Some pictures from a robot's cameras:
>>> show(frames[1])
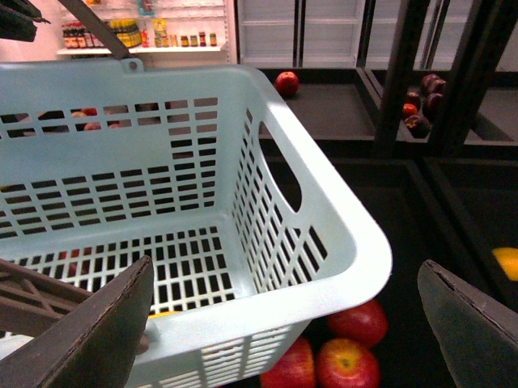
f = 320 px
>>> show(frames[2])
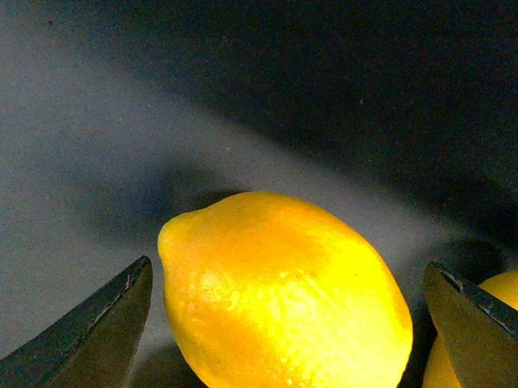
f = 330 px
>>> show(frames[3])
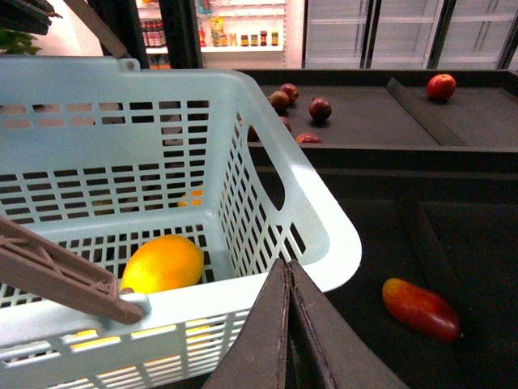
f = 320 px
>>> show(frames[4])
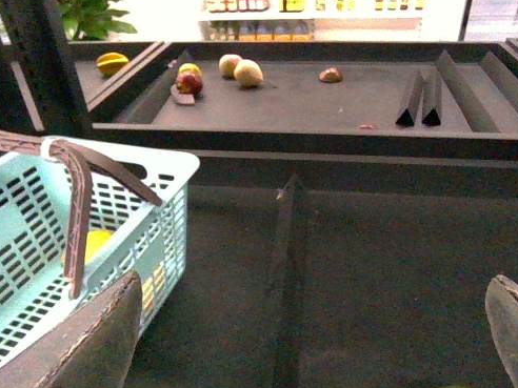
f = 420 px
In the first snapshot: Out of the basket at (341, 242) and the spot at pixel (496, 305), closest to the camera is the spot at pixel (496, 305).
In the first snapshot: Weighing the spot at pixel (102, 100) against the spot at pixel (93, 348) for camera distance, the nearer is the spot at pixel (93, 348).
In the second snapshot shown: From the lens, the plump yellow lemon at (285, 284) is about 7.6 cm away.
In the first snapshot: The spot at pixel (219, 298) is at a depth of 36.1 cm.
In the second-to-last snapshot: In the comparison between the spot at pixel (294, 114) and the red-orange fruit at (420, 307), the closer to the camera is the red-orange fruit at (420, 307).
